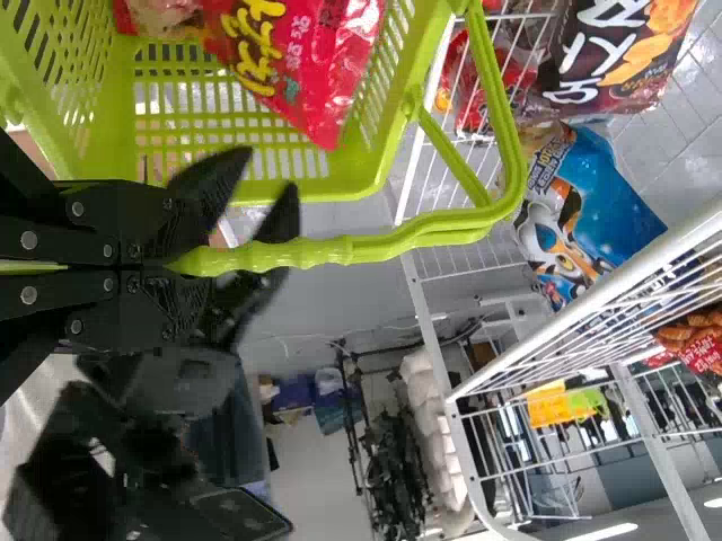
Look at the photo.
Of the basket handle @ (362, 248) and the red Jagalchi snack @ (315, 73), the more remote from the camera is the red Jagalchi snack.
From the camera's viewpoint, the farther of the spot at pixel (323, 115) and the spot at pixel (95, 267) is the spot at pixel (323, 115).
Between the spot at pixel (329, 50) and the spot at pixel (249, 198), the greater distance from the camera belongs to the spot at pixel (249, 198).
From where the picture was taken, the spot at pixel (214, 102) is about 0.392m away.
